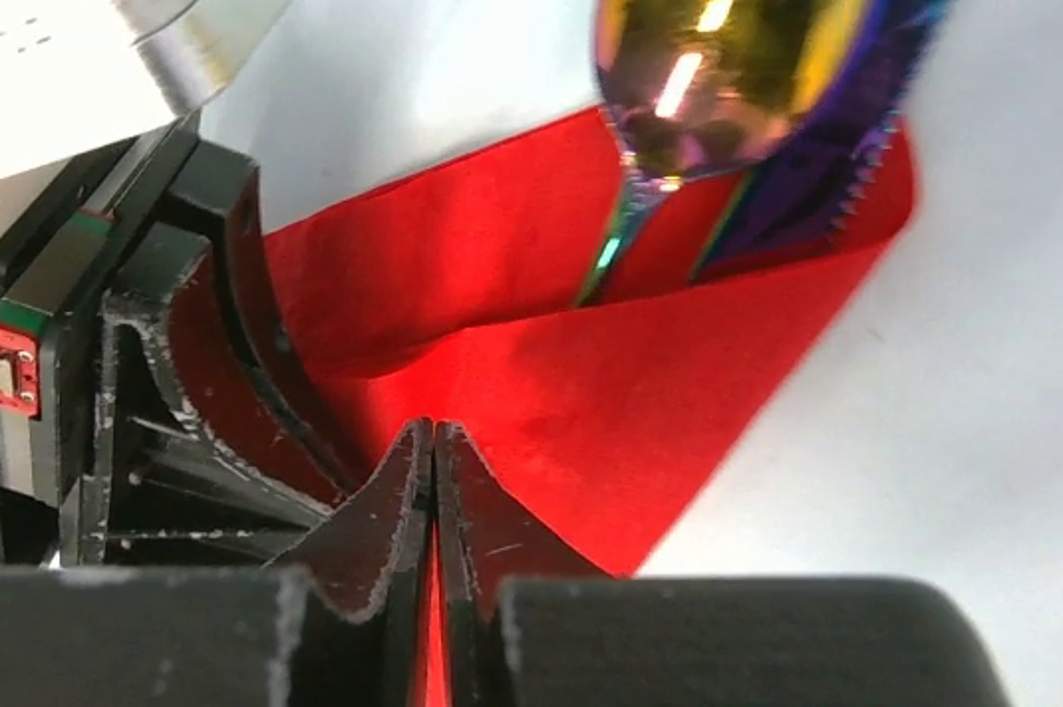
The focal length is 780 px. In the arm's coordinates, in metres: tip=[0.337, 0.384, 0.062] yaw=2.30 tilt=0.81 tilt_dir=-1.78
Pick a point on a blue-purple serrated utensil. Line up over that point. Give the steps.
Blue-purple serrated utensil: pixel (879, 66)
Going straight down, the gripper lands at: (525, 382)
Gap right in the picture: about 0.065 m
Gap up in the picture: about 0.067 m
Picture right, in the arm's axes = (cos(yaw), sin(yaw)) = (cos(2.30), sin(2.30)) = (-0.666, 0.746)
Picture up, in the arm's axes = (-sin(yaw), cos(yaw)) = (-0.746, -0.666)
Move = gap right * picture right + gap up * picture up = 0.065 * (-0.666, 0.746) + 0.067 * (-0.746, -0.666) = (-0.093, 0.004) m
Goal = tip + move = (0.337, 0.384) + (-0.093, 0.004) = (0.244, 0.388) m
Distance to move = sqrt((-0.093)^2 + 0.004^2) = 0.093 m
Lined up to begin with (within 0.02 m)? 0.093 >= 0.02, so no
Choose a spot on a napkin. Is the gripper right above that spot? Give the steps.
Napkin: pixel (670, 384)
Going straight down, the gripper lands at: (525, 382)
Gap right in the picture: about 0.033 m
Gap up in the picture: about 0.004 m
Picture right, in the arm's axes = (cos(yaw), sin(yaw)) = (cos(2.30), sin(2.30)) = (-0.666, 0.746)
Picture up, in the arm's axes = (-sin(yaw), cos(yaw)) = (-0.746, -0.666)
Move = gap right * picture right + gap up * picture up = 0.033 * (-0.666, 0.746) + 0.004 * (-0.746, -0.666) = (-0.025, 0.022) m
Goal = tip + move = (0.337, 0.384) + (-0.025, 0.022) = (0.312, 0.406) m
Distance to move = sqrt((-0.025)^2 + 0.022^2) = 0.033 m
Lined up (within 0.02 m)? 0.033 >= 0.02, so no
